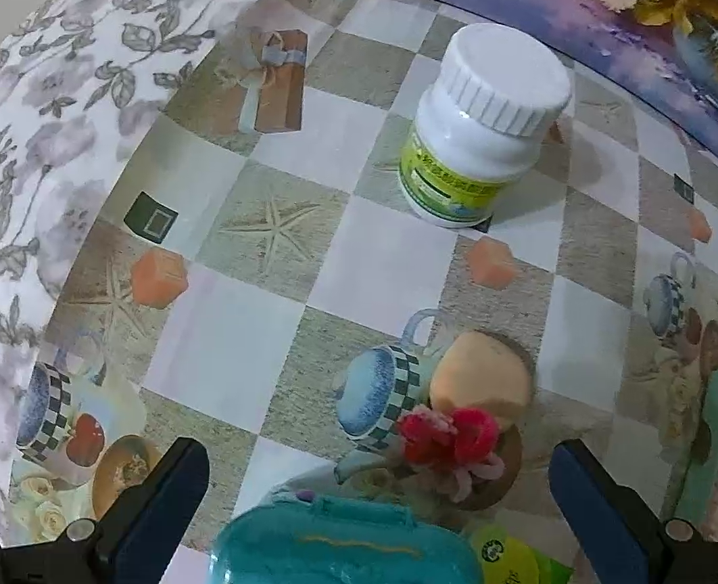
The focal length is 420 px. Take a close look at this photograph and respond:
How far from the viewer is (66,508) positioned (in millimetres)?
150

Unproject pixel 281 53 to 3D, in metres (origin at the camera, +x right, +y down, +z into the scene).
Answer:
(-0.053, -0.161, 0.243)

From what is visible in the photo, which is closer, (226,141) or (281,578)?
(281,578)

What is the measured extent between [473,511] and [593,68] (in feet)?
1.180

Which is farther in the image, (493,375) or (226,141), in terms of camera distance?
(226,141)

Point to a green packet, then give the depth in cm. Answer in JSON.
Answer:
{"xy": [513, 577], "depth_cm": 15.0}

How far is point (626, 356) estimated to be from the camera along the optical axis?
0.212 m

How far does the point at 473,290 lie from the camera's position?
0.215 meters

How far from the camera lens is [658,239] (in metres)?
0.239

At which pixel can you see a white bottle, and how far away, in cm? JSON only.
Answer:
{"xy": [480, 130], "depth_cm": 14.7}

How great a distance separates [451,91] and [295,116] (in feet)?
0.402

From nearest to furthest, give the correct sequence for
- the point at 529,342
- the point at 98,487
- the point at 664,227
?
1. the point at 98,487
2. the point at 529,342
3. the point at 664,227

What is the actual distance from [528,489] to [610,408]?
7.1cm

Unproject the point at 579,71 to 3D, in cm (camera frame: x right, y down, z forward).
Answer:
(18.4, -19.4, 28.3)

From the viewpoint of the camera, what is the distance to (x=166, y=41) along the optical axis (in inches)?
10.04

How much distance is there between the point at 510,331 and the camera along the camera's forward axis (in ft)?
0.690

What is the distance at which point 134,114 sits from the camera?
23.2cm

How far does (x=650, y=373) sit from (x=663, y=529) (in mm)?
194

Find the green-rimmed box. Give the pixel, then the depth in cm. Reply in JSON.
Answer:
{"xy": [716, 436], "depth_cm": 17.7}

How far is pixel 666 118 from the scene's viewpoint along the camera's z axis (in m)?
0.284
